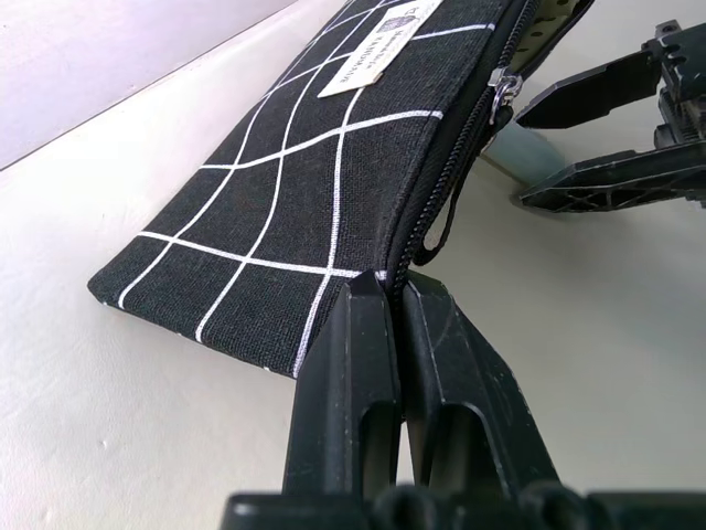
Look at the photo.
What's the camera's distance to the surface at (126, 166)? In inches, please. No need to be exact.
Somewhere near 8 inches.
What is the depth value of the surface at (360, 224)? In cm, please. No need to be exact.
Maybe 12 centimeters.
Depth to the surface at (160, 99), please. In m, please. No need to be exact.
About 0.22 meters from the camera.
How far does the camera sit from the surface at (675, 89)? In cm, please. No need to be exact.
Looks like 18 centimeters.
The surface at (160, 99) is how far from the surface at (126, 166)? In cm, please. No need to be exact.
It comes to 5 centimeters.
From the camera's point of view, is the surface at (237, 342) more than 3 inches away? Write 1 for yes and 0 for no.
1
